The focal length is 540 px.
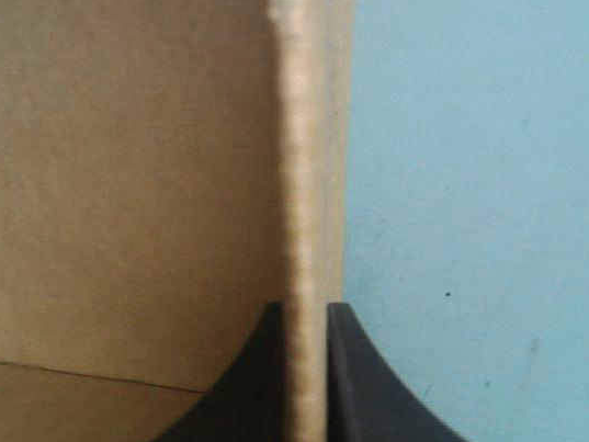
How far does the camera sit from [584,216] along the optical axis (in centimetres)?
35.8

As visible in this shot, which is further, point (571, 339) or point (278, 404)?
point (571, 339)

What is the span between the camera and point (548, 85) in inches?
14.61

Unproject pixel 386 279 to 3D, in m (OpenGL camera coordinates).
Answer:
(0.059, -0.037, -0.347)

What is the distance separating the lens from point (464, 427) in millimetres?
336

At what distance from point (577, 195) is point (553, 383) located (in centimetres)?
12.2

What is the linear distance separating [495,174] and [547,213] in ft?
0.138

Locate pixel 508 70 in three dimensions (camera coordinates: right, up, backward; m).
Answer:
(0.148, 0.104, -0.372)

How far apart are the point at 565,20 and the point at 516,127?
3.53 inches

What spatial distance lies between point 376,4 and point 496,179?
0.147 meters

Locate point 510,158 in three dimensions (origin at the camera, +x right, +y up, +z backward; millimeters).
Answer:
(145, 42, -362)

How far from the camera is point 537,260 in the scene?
353 millimetres

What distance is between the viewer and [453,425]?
33.6cm

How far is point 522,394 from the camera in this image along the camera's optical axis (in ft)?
1.115

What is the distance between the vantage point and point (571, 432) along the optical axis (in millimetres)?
337

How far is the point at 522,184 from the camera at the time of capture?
1.181 feet

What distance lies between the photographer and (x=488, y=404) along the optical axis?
33.8cm

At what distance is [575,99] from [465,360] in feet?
0.634
